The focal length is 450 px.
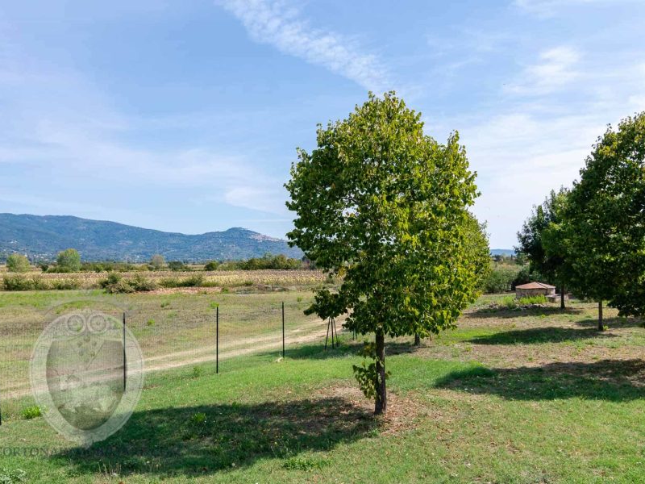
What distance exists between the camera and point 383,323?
367 inches

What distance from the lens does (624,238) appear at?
14163 millimetres

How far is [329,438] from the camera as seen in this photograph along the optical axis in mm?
9196

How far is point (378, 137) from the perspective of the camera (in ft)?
31.7

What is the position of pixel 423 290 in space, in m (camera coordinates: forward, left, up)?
(9.41, -2.12, -1.02)

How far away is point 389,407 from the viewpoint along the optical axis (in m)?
10.9

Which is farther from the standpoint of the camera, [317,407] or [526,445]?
[317,407]

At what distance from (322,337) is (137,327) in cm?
1220

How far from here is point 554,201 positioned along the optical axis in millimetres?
35451

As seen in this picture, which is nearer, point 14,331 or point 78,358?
point 78,358

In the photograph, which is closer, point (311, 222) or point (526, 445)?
point (526, 445)

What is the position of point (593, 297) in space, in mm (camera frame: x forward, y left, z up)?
(16939, -10327, -2100)

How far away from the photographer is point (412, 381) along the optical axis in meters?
13.4

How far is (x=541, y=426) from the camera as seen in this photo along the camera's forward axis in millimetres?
9210

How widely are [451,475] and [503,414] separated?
354cm

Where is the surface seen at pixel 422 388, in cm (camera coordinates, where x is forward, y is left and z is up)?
(1266, -282, -411)

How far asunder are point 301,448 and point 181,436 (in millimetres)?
2688

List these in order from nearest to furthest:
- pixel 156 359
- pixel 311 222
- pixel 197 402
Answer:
pixel 311 222, pixel 197 402, pixel 156 359

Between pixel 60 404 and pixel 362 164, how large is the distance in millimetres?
9644

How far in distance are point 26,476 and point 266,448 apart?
401 centimetres

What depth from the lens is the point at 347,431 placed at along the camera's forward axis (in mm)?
9535

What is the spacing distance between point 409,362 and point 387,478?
31.0ft

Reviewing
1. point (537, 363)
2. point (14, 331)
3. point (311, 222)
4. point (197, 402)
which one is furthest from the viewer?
point (14, 331)
